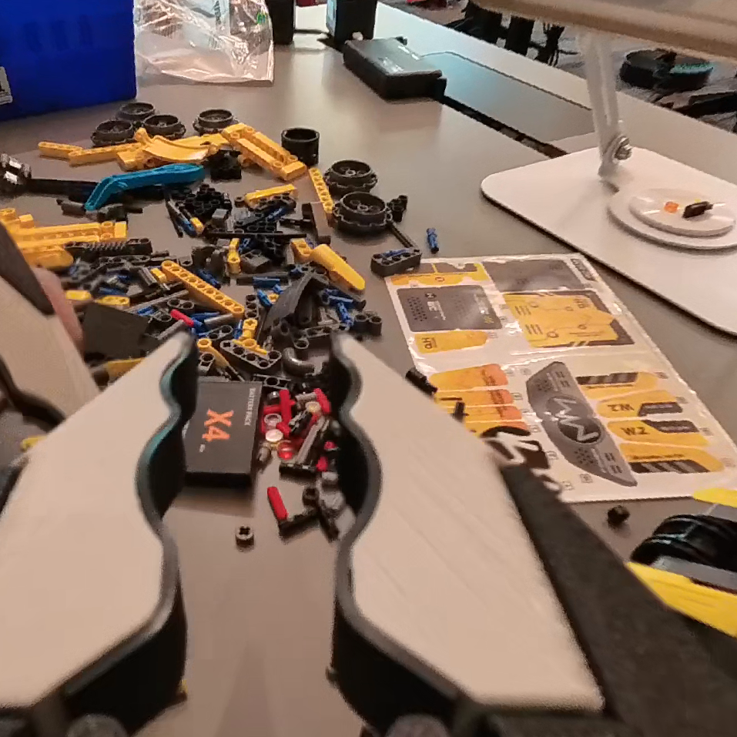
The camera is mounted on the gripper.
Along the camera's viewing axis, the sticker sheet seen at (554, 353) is 34.2 centimetres out.
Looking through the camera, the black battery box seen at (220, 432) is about 25.4 centimetres away.
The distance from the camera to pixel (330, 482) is 25.3 centimetres.
